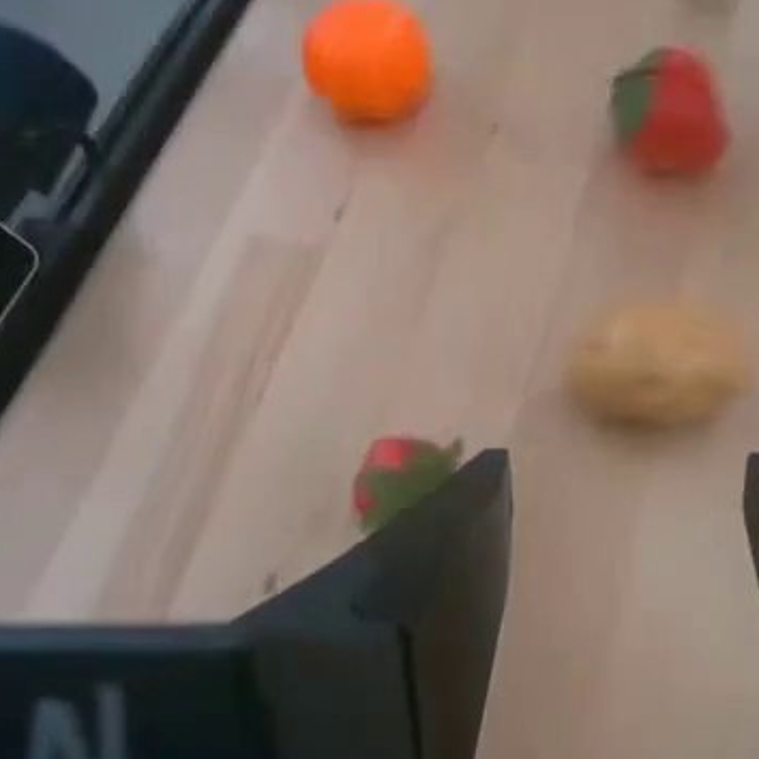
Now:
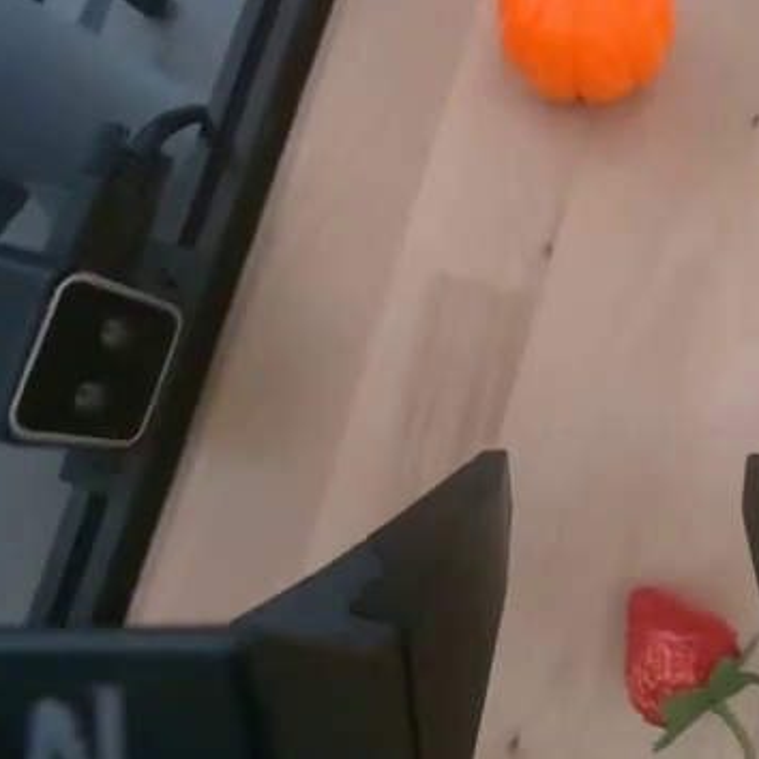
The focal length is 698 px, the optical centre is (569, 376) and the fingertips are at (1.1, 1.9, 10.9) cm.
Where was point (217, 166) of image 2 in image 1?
[93, 173]
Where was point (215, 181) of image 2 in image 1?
[89, 182]
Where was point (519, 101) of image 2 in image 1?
[326, 121]
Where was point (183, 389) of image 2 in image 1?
[32, 330]
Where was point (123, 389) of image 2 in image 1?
out of view
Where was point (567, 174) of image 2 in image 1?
[356, 166]
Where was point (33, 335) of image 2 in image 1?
out of view
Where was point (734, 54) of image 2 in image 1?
[480, 90]
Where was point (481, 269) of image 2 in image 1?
[285, 231]
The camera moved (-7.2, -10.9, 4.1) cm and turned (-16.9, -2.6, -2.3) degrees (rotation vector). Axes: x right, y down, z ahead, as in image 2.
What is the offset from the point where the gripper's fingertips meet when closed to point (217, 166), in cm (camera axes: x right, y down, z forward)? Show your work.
In image 1: (93, 173)
Lens distortion: small
Corrected for the turn = (93, 173) rotated by (16.9, 2.6, 2.3) degrees = (86, -90)
Parallax in y = -90 - 166 = -256 px
Pixels from centre = -90 - 376 = -466 px
Depth = (focal length × move down - pixels from centre × move ahead) / parallax = (698 × (-10.9) - (-466) × 4.1) / (-256) = (-7608.2 - (-1910.6)) / (-256) = -5697.6 / (-256) = 22.3 cm
Right of the camera ≈ -11.4 cm
Down from the camera ≈ -6.8 cm
Offset = (right, down, depth) - fingertips = (-11.4, -6.8, 22.3) - (1.1, 1.9, 10.9) = (-12.5, -8.7, 11.4) cm
Is that point where the fingertips would close? no
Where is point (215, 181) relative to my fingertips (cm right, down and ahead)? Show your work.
In image 1: (89, 182)
Lens distortion: small
Corrected for the turn = (89, 182) rotated by (16.9, 2.6, 2.3) degrees = (84, -79)
Parallax in y = -79 - 181 = -260 px
Pixels from centre = -79 - 376 = -455 px
Depth = (focal length × move down - pixels from centre × move ahead) / parallax = (698 × (-10.9) - (-455) × 4.1) / (-260) = (-7608.2 - (-1865.5)) / (-260) = -5742.7 / (-260) = 22.1 cm
Right of the camera = (x - centre x) × depth / focal length = (215 - 569) × 22.1 / 698 = -11.2 cm
Down from the camera = (y - centre y) × depth / focal length = (181 - 376) × 22.1 / 698 = -6.2 cm
Offset = (right, down, depth) - fingertips = (-11.2, -6.2, 22.1) - (1.1, 1.9, 10.9) = (-12.3, -8.1, 11.2) cm
Is that point where the fingertips would close? no
